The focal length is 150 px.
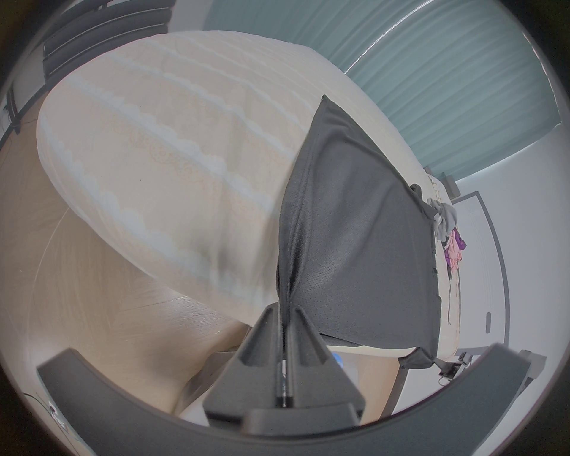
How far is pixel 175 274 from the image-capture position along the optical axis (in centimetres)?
9.8

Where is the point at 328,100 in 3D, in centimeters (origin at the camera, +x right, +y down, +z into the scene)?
(10.1, -29.1, 28.4)

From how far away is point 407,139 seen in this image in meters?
1.200

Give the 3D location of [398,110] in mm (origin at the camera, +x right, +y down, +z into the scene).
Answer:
(1079, -1113, 1023)

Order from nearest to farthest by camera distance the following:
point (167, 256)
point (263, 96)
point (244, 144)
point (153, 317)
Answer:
point (167, 256) → point (244, 144) → point (263, 96) → point (153, 317)

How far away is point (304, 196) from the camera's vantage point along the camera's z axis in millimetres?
156

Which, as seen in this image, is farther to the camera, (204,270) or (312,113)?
(312,113)

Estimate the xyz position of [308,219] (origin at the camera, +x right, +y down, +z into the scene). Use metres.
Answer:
(0.024, -0.008, 0.151)

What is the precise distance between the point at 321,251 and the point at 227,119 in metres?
0.172

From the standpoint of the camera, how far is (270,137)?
16.5 cm

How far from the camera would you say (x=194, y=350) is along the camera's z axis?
14.25 inches

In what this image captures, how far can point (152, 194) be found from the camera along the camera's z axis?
9.2 cm

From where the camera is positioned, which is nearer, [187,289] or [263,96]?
[187,289]

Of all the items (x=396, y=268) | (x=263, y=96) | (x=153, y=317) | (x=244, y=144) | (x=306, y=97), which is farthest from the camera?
(x=153, y=317)

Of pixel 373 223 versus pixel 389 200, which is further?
pixel 389 200

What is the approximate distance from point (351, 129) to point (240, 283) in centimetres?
33.3

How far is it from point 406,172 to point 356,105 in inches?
12.80

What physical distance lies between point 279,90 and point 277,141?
14.0 centimetres

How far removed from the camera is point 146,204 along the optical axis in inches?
3.51

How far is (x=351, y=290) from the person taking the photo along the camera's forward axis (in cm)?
15.9

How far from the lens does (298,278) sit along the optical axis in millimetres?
127

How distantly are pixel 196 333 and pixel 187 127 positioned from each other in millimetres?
537

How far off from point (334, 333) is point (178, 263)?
15.9 centimetres
